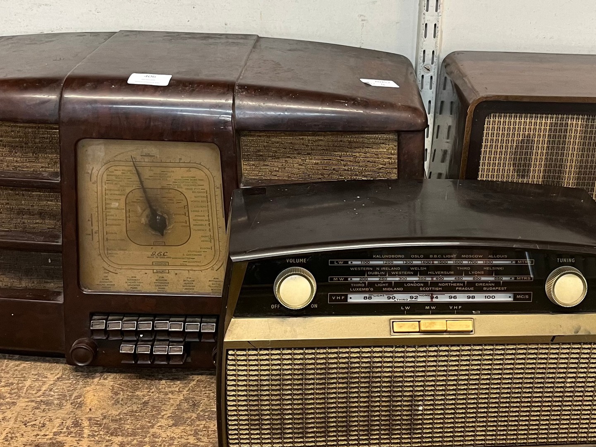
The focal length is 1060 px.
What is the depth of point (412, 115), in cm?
100.3
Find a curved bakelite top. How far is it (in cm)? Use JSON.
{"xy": [106, 56], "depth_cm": 107.2}
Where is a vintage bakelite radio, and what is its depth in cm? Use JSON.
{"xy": [115, 180], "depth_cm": 101.9}
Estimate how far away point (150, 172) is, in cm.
101.6
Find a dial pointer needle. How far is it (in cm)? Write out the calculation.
Position in the image: (153, 214)
Edges: (130, 156), (161, 235)
Apparent size = sqrt((161 - 130)^2 + (235 - 156)^2) = 85 px
True size: about 8.3 cm
Depth = focal length * true size / apparent size = 1060 * 8.3 / 85 = 103.5 cm
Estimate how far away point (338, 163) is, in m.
1.022
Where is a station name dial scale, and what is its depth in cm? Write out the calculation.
Position in the image: (150, 218)
Edges: (111, 139), (190, 292)
Apparent size = sqrt((190 - 111)^2 + (292 - 139)^2) = 172 px
True size: about 16.8 cm
Depth = focal length * true size / apparent size = 1060 * 16.8 / 172 = 103.5 cm
